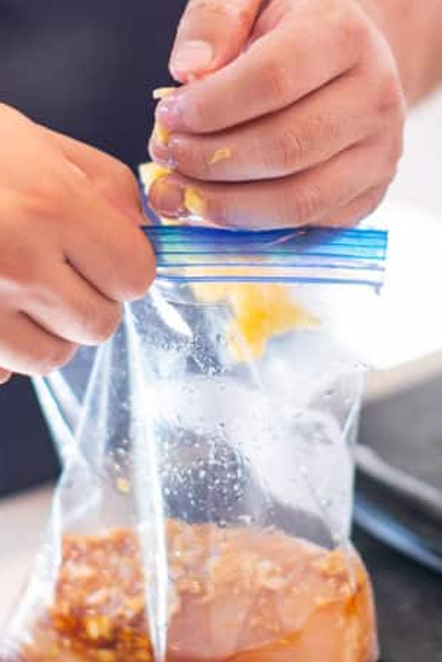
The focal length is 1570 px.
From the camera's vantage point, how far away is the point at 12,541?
2.97ft

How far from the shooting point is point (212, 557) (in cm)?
76

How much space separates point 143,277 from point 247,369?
0.34 feet

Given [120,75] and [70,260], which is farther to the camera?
[120,75]

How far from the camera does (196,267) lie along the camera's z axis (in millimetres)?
690

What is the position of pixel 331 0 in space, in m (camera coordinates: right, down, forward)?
(0.05, -0.15, 0.71)

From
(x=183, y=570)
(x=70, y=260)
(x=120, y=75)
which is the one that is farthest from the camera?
(x=120, y=75)

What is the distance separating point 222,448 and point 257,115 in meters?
0.17

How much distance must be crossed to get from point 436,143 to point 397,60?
2.12m

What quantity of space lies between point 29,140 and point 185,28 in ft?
0.31

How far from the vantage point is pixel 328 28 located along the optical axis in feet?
2.28

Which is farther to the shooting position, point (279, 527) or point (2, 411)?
point (2, 411)

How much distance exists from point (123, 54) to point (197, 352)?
0.26 meters

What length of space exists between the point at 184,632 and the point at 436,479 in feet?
0.74

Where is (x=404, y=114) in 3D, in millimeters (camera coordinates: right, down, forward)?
(88, -104, 748)

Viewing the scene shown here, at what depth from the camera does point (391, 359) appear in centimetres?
109

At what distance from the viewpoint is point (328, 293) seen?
72 centimetres

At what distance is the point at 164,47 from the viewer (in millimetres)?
935

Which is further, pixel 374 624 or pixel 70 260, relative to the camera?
pixel 374 624

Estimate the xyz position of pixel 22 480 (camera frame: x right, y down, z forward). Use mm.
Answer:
(-119, 89, 953)

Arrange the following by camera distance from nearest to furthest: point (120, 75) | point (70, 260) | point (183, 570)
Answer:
point (70, 260) < point (183, 570) < point (120, 75)

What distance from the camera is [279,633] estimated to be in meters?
0.75

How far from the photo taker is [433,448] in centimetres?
96
